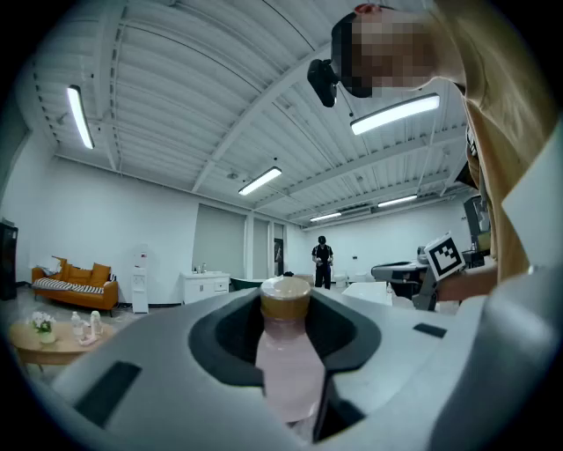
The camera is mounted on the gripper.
- Calculate the distance from the surface at (181, 275) to the surface at (244, 230).
[A] 6.7 m
[B] 11.6 m
[C] 3.8 m
[D] 2.2 m
- D
- Calculate the distance from the surface at (323, 166) to the surface at (215, 221).
[A] 3.0 m
[B] 5.3 m
[C] 9.3 m
[D] 16.4 m
- A
- Calculate the distance from the surface at (244, 267) to the surface at (198, 187).
[A] 4.1 m
[B] 1.5 m
[C] 2.5 m
- C
- how much behind the surface at (323, 166) is the surface at (244, 267)
[A] 2.6 m
[B] 1.4 m
- B
- How much more remote from the camera is the surface at (244, 230) than the surface at (171, 206)?
[A] 1.6 m
[B] 2.4 m
- A
